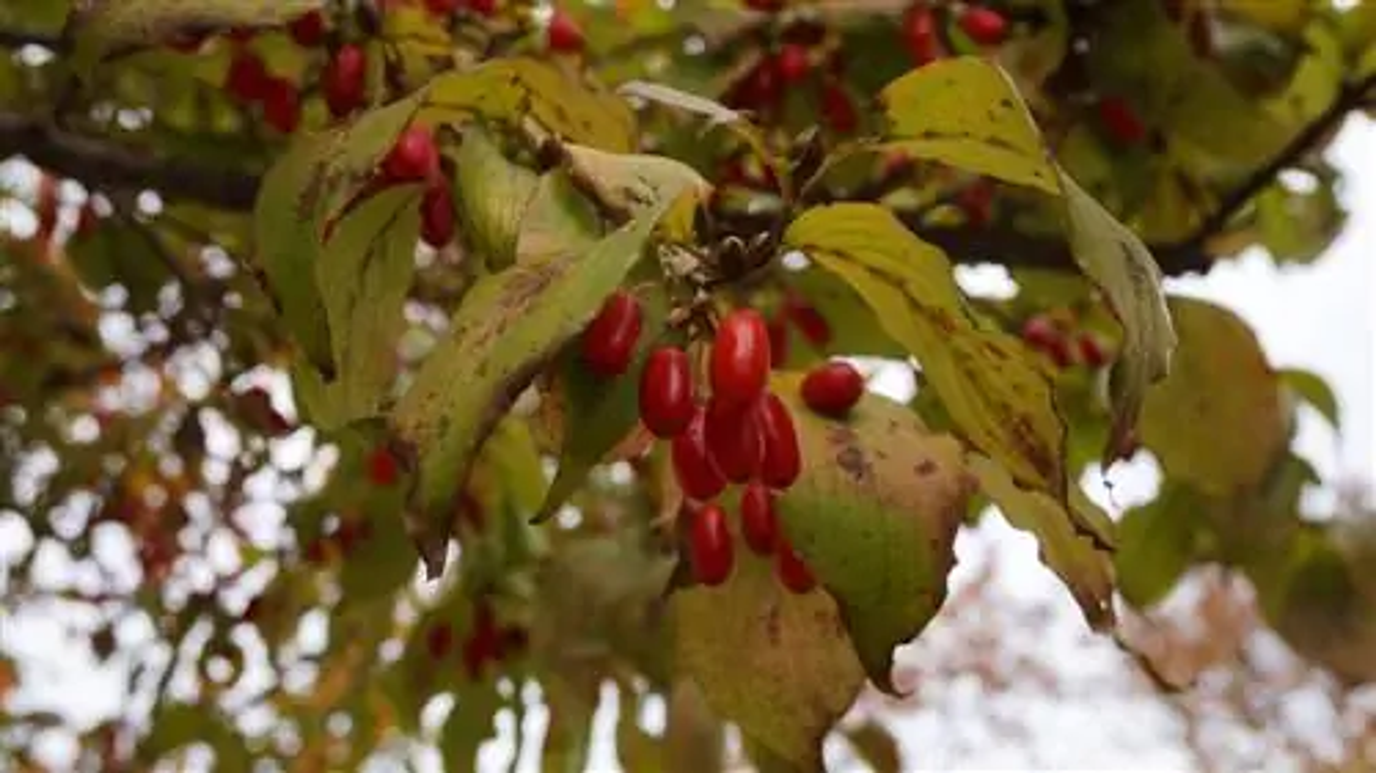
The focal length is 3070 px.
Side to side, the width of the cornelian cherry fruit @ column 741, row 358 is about 0.3 inches.
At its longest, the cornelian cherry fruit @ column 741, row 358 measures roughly 0.6 inches.
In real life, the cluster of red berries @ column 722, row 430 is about 2.2 inches long.
